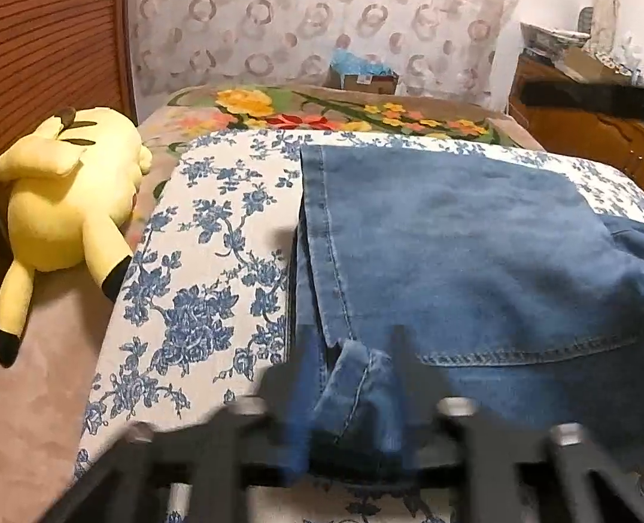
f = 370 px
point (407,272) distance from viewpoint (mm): 218
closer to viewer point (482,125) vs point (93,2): point (93,2)
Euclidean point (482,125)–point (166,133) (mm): 1115
